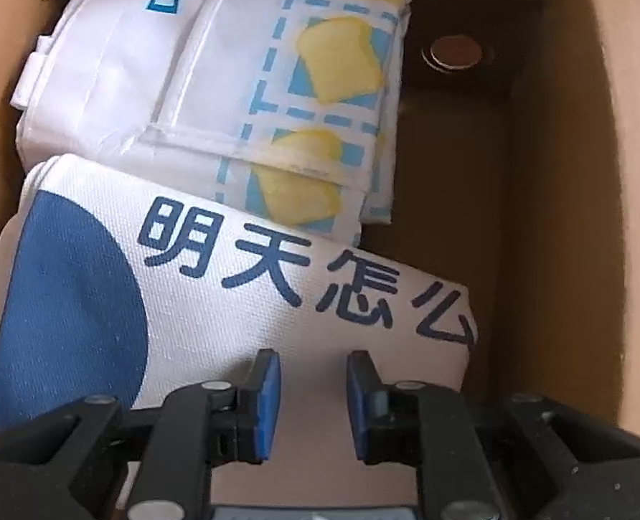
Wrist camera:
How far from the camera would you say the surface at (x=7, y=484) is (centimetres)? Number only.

5.9

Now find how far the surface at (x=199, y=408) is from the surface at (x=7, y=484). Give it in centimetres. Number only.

3.6

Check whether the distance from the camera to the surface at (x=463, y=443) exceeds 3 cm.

Yes.

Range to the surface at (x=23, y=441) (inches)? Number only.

2.8

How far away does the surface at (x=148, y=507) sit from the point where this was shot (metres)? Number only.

0.060

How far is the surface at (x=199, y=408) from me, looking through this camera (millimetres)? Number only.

88

